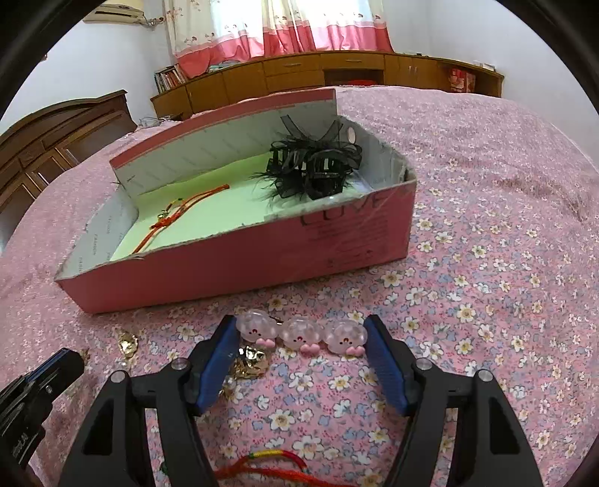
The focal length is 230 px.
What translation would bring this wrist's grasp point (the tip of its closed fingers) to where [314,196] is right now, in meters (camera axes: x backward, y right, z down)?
(-0.047, 0.010, -0.086)

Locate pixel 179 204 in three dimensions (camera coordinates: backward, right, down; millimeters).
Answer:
(-225, -134, -62)

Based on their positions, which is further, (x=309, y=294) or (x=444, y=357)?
(x=309, y=294)

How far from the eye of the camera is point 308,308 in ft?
0.41

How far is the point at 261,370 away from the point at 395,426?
0.234ft

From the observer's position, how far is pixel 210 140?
0.21 meters

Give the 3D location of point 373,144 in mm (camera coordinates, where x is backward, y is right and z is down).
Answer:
(-165, 60, -95)

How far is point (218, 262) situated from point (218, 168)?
16.8 cm

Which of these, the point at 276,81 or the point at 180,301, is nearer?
the point at 180,301

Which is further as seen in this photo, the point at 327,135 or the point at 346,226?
the point at 327,135

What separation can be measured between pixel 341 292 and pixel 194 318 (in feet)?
0.30

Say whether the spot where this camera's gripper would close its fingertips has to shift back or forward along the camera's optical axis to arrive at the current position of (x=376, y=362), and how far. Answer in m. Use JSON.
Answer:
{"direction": "back", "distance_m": 0.040}

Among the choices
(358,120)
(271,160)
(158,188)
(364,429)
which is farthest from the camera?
(358,120)

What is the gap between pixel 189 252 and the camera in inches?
4.00

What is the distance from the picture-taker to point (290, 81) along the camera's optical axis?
1605 millimetres

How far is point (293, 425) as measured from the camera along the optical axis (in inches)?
3.37

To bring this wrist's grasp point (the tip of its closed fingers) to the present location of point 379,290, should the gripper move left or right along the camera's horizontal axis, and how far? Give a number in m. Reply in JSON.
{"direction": "right", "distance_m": 0.043}

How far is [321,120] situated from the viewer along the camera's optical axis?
201 mm

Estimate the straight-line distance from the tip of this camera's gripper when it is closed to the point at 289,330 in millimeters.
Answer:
23

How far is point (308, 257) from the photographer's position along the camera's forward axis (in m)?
0.12

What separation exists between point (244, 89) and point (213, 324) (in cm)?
222.3

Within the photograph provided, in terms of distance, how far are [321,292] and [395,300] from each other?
42 millimetres

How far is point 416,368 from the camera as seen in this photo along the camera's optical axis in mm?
69

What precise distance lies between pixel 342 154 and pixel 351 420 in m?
0.18

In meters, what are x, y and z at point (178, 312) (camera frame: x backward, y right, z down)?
(-0.134, -0.080, 0.034)

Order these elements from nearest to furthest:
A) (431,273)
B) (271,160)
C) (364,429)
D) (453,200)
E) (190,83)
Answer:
(364,429), (431,273), (453,200), (271,160), (190,83)

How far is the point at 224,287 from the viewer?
0.419ft
